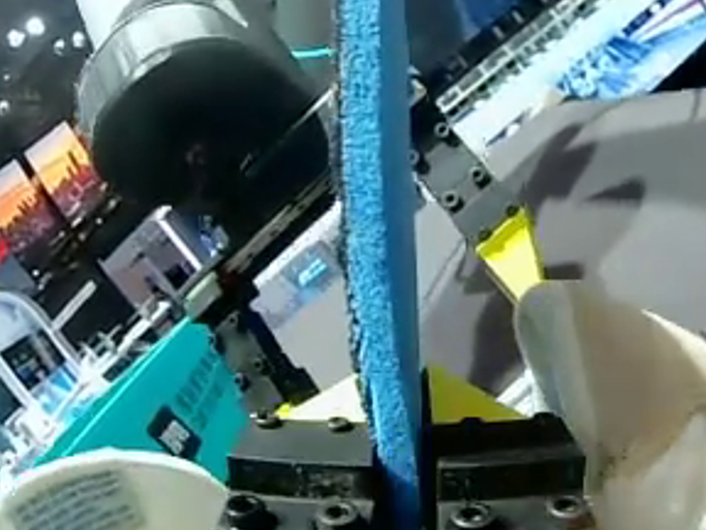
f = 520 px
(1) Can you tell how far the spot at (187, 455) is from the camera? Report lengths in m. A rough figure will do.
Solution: Roughly 0.47m.
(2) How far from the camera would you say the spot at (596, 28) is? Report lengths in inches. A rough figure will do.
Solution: It's 82in away.
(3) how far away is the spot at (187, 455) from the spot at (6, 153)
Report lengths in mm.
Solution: That's roughly 6025mm.
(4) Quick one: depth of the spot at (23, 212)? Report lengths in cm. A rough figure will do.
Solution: About 501cm from the camera.
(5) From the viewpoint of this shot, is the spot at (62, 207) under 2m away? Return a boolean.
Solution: False
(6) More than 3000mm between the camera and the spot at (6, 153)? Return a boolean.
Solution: True
